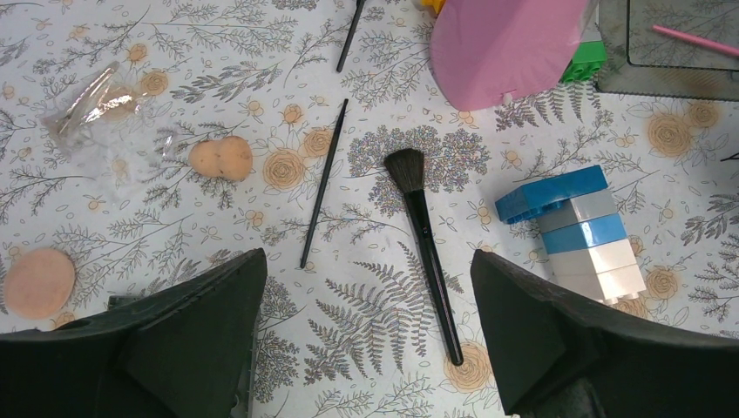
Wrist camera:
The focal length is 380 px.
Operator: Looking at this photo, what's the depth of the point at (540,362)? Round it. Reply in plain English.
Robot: From where the picture was taken, the point at (540,362) is about 9cm away.
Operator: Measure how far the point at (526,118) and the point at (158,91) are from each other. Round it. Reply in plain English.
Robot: The point at (526,118) and the point at (158,91) sit about 36cm from each other.
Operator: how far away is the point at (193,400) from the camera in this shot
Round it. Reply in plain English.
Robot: The range from the camera to the point at (193,400) is 9cm.
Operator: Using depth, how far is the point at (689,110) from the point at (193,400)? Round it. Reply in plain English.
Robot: A straight line from the point at (689,110) to the point at (193,400) would be 46cm long.
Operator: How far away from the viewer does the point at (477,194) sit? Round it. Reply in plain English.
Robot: The camera is separated from the point at (477,194) by 34cm.
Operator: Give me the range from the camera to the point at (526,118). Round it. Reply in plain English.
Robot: Seen from the camera, the point at (526,118) lies at a depth of 36cm.
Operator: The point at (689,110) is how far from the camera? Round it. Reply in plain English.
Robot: From where the picture was taken, the point at (689,110) is about 36cm away.
